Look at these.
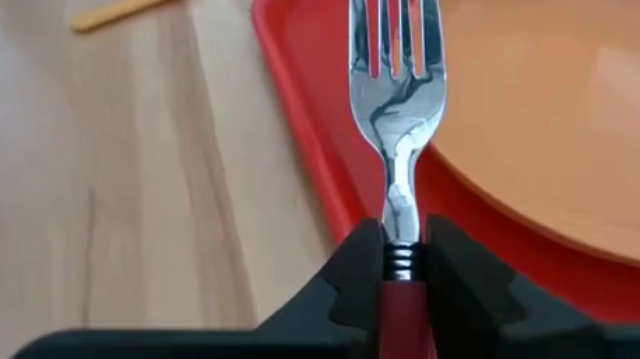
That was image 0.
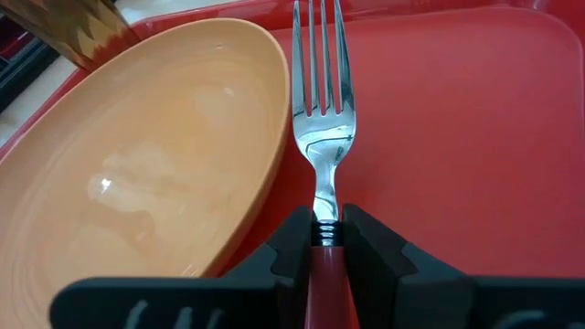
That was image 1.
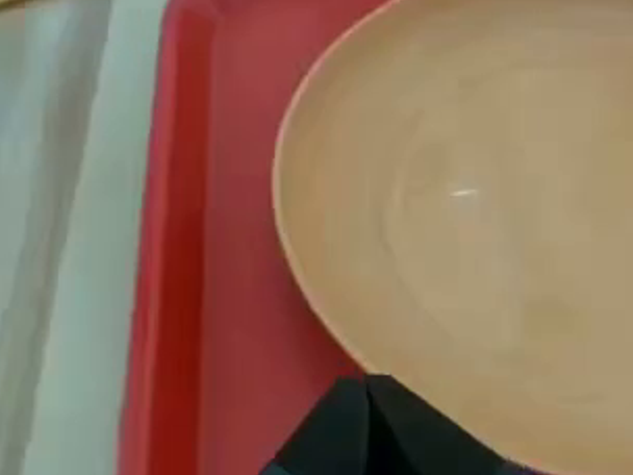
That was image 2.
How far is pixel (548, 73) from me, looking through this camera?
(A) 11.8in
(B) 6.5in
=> A
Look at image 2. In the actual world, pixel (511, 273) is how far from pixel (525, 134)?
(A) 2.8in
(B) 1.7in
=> A
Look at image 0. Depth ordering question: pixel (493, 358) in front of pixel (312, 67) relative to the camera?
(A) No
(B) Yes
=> B
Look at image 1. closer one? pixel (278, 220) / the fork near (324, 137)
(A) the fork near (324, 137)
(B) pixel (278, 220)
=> A
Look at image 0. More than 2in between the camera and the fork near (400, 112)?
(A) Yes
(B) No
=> A
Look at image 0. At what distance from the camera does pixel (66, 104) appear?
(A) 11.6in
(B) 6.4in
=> A
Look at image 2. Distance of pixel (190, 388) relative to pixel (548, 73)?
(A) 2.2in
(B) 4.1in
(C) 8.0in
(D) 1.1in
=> C
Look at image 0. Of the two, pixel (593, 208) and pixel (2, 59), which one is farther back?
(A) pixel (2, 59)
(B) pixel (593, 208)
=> A
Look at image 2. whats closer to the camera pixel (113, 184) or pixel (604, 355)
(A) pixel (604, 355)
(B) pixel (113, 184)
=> A
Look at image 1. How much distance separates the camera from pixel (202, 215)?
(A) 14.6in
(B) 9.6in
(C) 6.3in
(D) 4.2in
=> C
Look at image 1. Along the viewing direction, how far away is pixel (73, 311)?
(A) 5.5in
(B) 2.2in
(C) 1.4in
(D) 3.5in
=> C
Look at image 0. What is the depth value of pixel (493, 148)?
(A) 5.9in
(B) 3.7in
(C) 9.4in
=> C
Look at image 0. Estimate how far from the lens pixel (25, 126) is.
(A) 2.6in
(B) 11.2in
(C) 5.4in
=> B
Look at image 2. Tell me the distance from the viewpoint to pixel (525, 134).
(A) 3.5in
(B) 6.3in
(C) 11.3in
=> C
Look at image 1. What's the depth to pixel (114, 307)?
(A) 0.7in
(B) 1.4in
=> B
